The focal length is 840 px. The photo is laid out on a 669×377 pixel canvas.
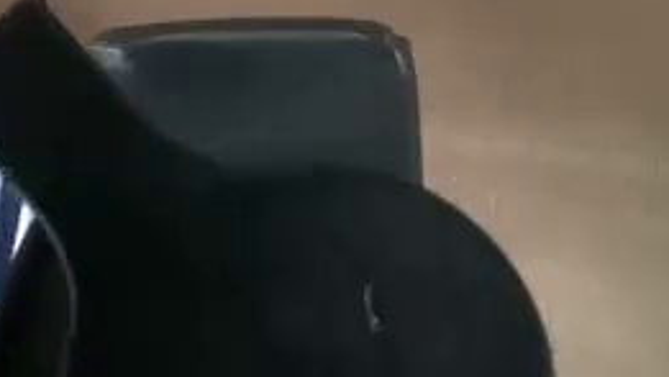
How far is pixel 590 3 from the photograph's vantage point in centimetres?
45.4

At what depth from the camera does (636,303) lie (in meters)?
0.379

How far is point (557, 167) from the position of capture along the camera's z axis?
409 millimetres

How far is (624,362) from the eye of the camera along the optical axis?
36.6cm

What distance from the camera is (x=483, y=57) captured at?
0.437 m

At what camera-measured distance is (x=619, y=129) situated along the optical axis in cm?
41.9

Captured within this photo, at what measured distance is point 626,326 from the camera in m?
0.374

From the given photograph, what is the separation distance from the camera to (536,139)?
415 millimetres
